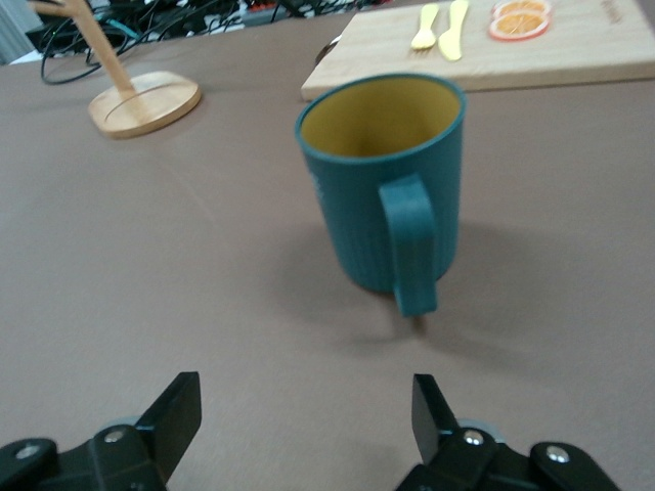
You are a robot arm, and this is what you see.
Depth to the spot at pixel (603, 339), please. Answer in mm. Return JSON. Answer: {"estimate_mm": 188}
Depth to the spot at pixel (469, 336), please. Answer in mm. Return JSON. Answer: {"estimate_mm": 205}
What's the z-distance of the spot at pixel (500, 432) from the camera (mm)? Return JSON. Answer: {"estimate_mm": 170}
quick check: the spot at pixel (194, 98) or the spot at pixel (164, 442) closer to cam? Return JSON. Answer: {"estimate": "spot at pixel (164, 442)"}
Please tell me the depth of the spot at pixel (182, 42) as seen from the camera. Answer in mm. Return JSON. Answer: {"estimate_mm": 766}
